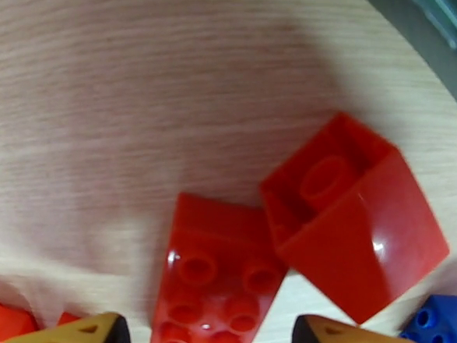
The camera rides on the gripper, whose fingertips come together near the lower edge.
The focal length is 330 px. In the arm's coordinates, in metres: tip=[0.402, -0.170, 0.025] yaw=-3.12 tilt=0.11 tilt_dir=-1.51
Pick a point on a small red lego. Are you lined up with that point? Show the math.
Small red lego: pixel (223, 274)
Spot straight below the gripper: (215, 329)
Offset right in the image: about 0.002 m
Offset up in the image: about 0.026 m
Image right, in the arm's axes = (cos(yaw), sin(yaw)) = (cos(-3.12), sin(-3.12)) = (-1.000, -0.022)
Image up, in the arm's axes = (-sin(yaw), cos(yaw)) = (0.022, -1.000)
Move = offset right * image right + offset up * image up = 0.002 * (-1.000, -0.022) + 0.026 * (0.022, -1.000) = (-0.001, -0.026) m
Goal = tip + move = (0.402, -0.170) + (-0.001, -0.026) = (0.401, -0.196) m
Length of the move = sqrt((-0.001)^2 + (-0.026)^2) = 0.026 m
Lined up (within 0.02 m)? 0.026 >= 0.02, so no
